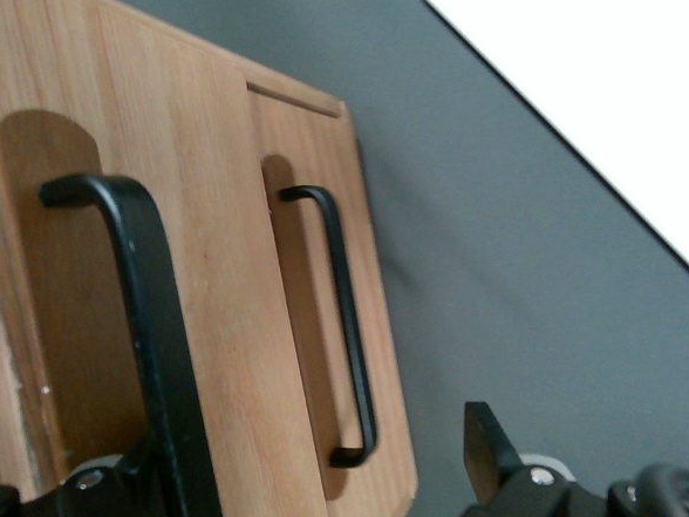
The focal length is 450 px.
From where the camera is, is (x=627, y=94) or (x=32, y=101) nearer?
(x=32, y=101)

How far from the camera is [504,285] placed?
1.133 ft

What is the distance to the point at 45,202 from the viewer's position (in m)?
0.14

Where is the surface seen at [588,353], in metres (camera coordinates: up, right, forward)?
(-0.070, 0.179, 0.325)

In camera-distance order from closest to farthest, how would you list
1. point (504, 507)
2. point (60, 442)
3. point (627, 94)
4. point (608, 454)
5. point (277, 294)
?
1. point (504, 507)
2. point (60, 442)
3. point (277, 294)
4. point (627, 94)
5. point (608, 454)

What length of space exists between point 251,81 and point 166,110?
0.08 meters

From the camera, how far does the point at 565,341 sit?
331mm

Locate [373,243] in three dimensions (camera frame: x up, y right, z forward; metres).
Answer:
(0.013, 0.025, 0.385)

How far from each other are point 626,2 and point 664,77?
5.5 cm

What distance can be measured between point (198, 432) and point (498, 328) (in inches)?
10.99

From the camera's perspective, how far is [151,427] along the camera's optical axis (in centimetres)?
11.5

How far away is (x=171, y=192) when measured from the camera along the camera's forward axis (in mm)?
192

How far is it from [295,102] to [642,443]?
344 mm

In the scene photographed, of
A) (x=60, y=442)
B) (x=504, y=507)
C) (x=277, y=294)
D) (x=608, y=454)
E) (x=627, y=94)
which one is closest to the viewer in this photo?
(x=504, y=507)

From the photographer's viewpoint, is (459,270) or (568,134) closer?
(568,134)

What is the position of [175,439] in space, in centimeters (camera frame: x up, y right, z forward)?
(-4.6, -4.3, 11.5)

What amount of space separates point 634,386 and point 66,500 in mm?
347

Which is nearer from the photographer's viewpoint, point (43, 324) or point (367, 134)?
point (43, 324)

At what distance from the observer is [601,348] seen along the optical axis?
321mm

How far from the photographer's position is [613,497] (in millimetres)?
90

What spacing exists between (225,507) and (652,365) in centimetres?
29.1

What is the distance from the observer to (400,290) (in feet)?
1.26

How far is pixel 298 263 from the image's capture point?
10.72 inches
